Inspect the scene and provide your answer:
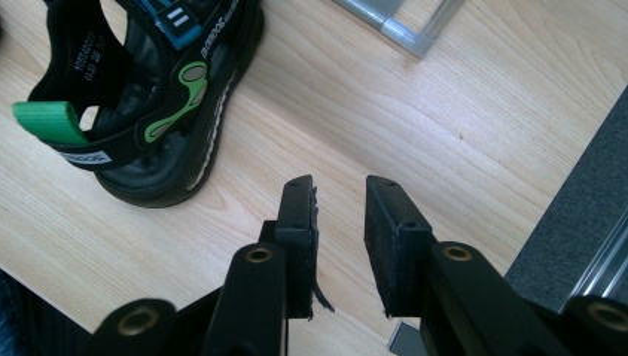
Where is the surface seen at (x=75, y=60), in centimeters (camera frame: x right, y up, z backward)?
(-12.1, 6.0, -16.3)

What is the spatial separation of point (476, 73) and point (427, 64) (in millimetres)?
35

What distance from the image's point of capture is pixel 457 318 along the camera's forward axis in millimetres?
55

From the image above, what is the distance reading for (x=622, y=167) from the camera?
2.933 ft

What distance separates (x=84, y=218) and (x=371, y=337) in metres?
0.208

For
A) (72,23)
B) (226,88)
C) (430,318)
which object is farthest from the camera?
(226,88)

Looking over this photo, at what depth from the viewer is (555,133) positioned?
0.731 ft

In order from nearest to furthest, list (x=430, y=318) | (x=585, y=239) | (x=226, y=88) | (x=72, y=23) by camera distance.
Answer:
(x=430, y=318) < (x=72, y=23) < (x=226, y=88) < (x=585, y=239)

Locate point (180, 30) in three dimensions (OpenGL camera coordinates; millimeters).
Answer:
(-63, 69, -151)

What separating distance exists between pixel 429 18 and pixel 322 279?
195mm

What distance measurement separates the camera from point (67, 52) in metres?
0.159

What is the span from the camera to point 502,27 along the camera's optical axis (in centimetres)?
22.7

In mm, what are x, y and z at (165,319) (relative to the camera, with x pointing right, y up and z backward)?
(-25, -24, -54)

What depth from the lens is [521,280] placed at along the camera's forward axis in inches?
34.90

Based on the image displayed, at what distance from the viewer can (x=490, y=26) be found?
227 mm

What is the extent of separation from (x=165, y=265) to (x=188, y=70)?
0.422 ft

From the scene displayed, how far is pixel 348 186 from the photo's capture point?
0.720ft

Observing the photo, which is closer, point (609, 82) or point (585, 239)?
point (609, 82)

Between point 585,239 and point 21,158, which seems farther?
point 585,239

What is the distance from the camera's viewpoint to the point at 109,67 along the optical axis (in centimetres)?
18.3

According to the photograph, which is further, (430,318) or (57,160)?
(57,160)

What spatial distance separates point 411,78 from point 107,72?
7.48 inches
